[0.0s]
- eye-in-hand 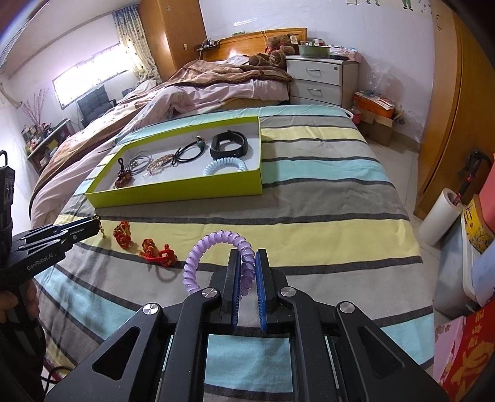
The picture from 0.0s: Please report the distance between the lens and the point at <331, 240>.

About 0.156 metres from the camera.

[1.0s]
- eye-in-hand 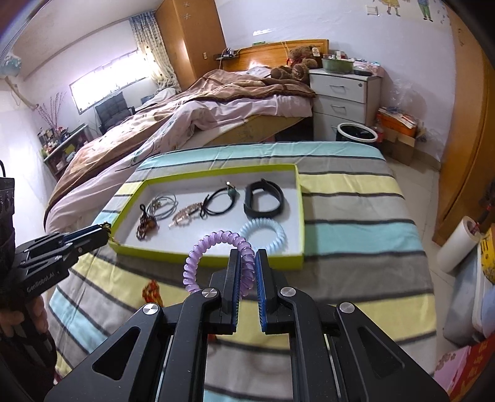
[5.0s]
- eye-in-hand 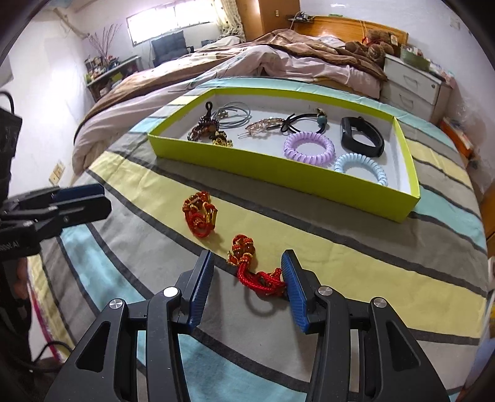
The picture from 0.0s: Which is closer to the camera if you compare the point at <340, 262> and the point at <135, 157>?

That's the point at <340, 262>.

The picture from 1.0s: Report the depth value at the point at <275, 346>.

0.137 metres from the camera.

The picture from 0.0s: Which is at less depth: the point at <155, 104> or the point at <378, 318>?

The point at <378, 318> is closest.

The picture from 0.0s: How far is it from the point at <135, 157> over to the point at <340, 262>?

I get 0.393 metres.

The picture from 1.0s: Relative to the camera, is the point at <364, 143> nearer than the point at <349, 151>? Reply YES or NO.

NO.

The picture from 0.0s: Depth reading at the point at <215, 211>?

Close to 0.201 metres.

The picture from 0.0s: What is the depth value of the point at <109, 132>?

Somewhere near 0.705 metres.

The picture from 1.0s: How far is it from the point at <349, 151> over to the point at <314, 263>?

Close to 0.247 metres.

